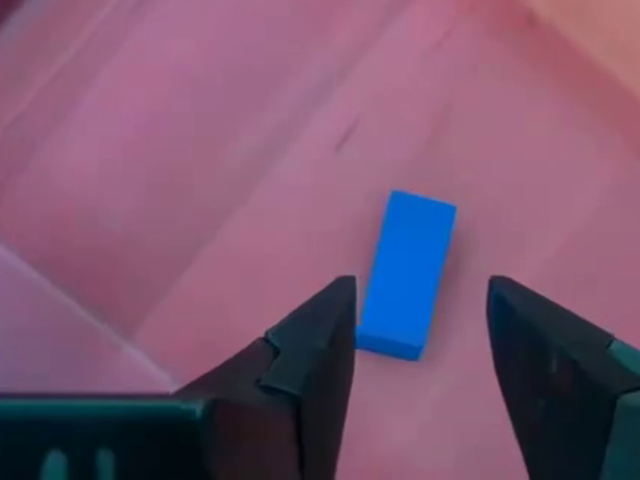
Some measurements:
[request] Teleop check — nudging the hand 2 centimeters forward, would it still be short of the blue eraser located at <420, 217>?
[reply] Yes
